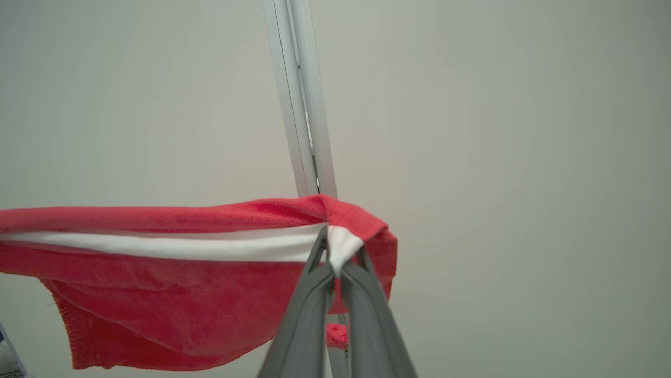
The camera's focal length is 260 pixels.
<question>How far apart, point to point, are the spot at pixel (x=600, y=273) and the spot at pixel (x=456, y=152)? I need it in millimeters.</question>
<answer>312</answer>
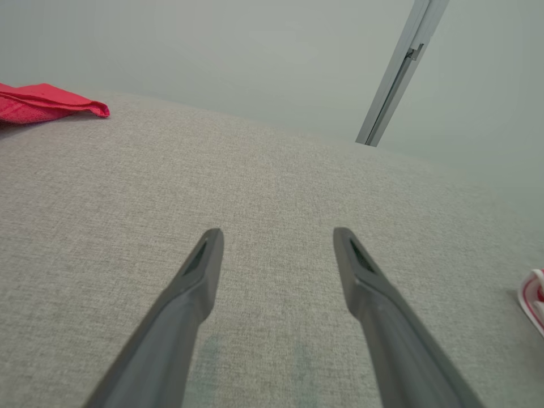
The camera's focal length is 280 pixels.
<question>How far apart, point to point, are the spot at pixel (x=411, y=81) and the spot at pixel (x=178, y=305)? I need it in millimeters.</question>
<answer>750</answer>
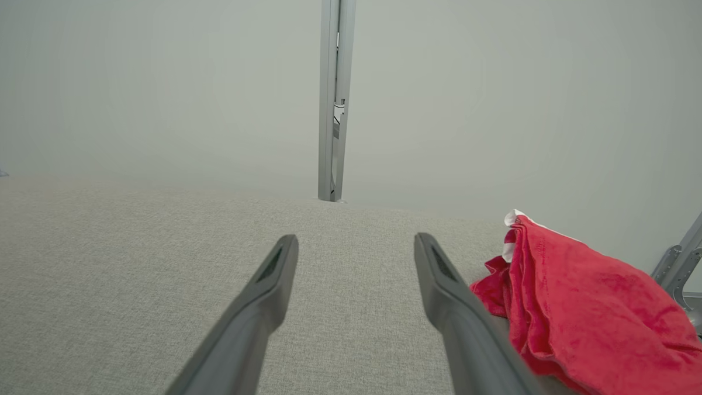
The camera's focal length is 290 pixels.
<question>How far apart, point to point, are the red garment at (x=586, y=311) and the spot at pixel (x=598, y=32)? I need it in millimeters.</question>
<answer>693</answer>
